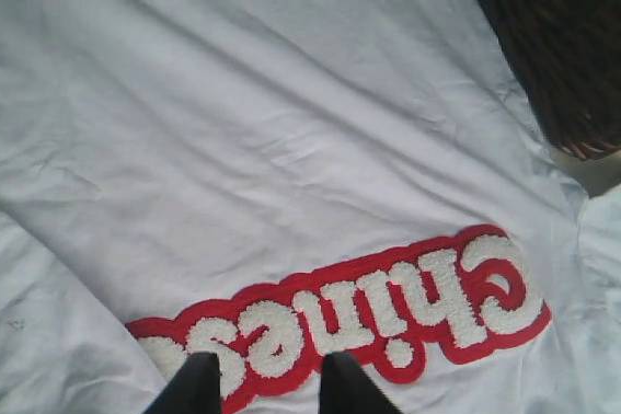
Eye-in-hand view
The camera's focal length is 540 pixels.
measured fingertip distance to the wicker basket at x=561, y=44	418 mm
